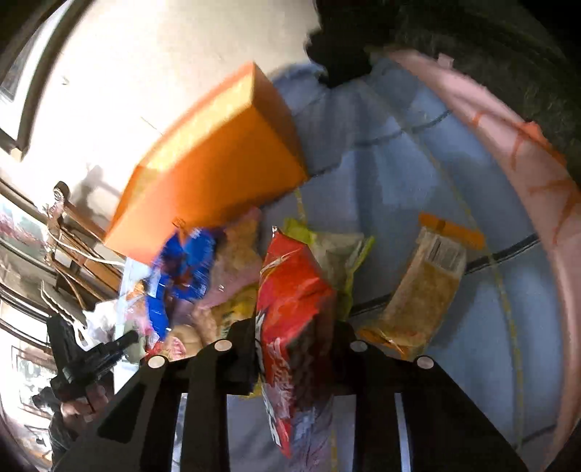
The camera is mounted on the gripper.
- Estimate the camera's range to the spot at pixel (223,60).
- approx. 298 mm
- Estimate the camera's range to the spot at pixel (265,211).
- approx. 253 mm
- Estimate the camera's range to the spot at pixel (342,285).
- approx. 150 mm
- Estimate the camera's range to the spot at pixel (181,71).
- approx. 299 mm
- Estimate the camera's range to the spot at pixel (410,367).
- approx. 64 mm
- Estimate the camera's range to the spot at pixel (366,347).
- approx. 75 mm
